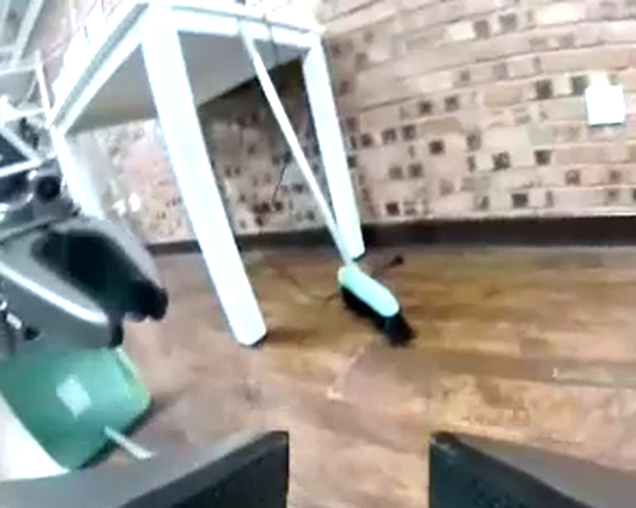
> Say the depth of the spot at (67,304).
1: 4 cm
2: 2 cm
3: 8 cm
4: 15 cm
4
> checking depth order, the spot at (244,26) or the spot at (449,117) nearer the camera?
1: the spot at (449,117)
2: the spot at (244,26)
2
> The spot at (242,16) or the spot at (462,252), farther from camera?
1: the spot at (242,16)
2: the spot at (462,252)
2
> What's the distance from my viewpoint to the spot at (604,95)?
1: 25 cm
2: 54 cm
2
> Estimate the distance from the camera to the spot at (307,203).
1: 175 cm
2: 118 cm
2
